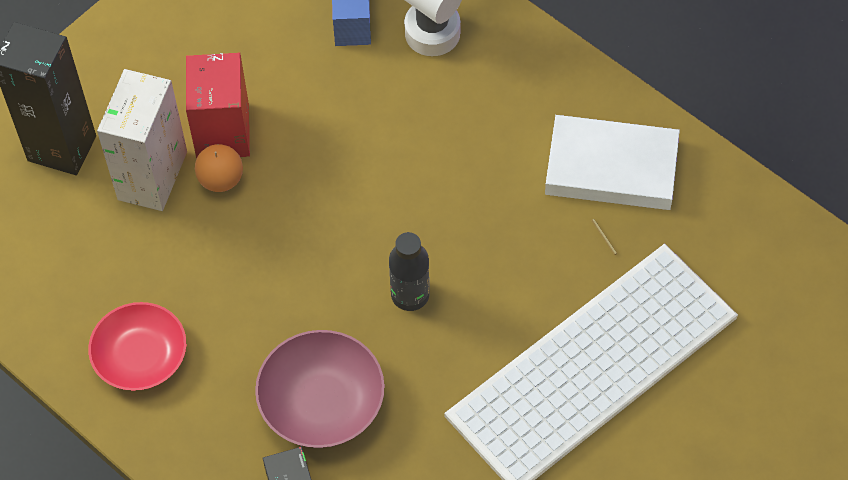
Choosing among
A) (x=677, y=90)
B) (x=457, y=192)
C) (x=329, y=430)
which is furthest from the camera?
(x=677, y=90)

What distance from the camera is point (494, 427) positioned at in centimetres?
228.9

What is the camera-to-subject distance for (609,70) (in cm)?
255.3

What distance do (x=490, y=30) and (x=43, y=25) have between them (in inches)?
42.00

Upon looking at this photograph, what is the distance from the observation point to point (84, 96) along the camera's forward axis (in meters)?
2.431

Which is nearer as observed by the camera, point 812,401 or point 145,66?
point 812,401

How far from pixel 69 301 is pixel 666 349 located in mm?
735

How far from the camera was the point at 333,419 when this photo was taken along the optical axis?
2.311 m

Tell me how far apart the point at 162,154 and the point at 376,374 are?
38.6cm

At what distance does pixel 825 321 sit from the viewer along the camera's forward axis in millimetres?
2370

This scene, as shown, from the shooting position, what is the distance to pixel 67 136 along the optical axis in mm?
2413

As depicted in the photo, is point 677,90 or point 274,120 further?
point 677,90

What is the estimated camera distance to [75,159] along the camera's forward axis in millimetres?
2463

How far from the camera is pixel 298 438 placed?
2284 mm

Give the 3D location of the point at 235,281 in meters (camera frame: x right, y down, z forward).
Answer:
(-0.234, 0.052, 2.407)

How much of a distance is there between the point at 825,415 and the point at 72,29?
1.107m

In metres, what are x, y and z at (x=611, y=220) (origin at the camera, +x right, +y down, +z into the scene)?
(0.236, -0.025, 2.443)
